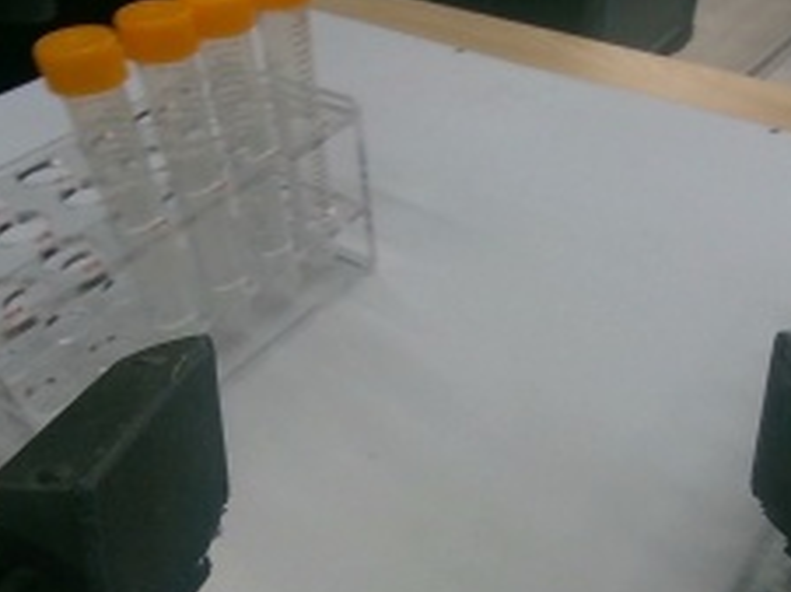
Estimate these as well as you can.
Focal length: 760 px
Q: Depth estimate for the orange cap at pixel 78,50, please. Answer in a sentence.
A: It's about 7.5 in away.
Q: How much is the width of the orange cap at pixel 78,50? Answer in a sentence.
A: It's about 0.8 in across.
